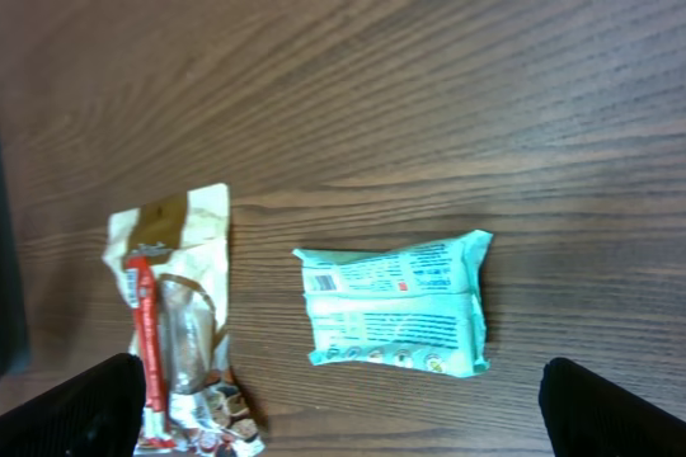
How far does the hand have to reach forward to get level with the teal packet? No need to be exact.

12 cm.

Is the teal packet right of the gripper or left of it?

Right.

